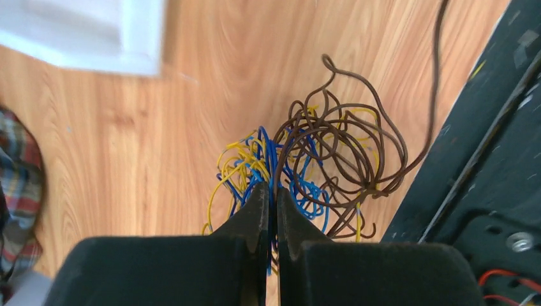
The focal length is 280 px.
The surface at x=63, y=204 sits 36.5 cm from the camera.
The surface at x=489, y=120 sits 21.0 cm from the camera.
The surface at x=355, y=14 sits 19.4 cm from the camera.
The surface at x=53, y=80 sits 29.3 cm from the camera.
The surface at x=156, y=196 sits 31.1 cm from the camera.
